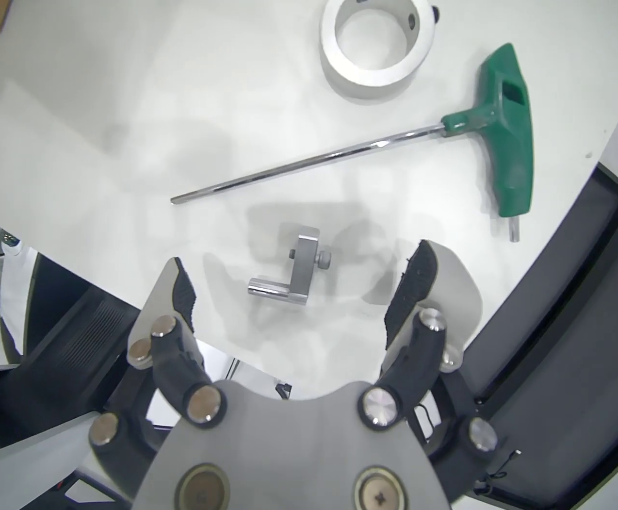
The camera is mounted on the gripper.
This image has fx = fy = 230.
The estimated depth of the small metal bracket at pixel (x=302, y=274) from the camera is 13.1 cm.
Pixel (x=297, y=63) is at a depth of 11.0 cm.
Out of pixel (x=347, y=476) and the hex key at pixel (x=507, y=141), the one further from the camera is the hex key at pixel (x=507, y=141).
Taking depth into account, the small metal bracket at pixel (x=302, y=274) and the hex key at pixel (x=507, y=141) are 11.9 cm apart.
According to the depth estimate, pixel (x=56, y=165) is 13.6 cm from the camera.
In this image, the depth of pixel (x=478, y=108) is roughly 10.1 cm.
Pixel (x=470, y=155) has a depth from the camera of 11.6 cm.
